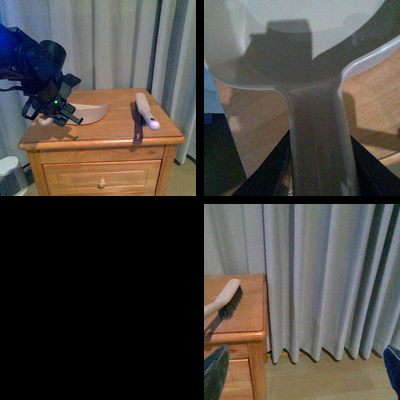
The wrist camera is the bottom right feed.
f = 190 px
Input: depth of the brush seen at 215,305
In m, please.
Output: ~0.422 m
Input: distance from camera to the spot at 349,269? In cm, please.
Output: ~86.4 cm
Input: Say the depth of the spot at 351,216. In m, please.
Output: ~0.772 m
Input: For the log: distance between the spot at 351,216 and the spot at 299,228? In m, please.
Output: ~0.221 m
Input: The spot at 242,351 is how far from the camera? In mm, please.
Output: ~485 mm
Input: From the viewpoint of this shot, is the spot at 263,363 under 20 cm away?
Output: no
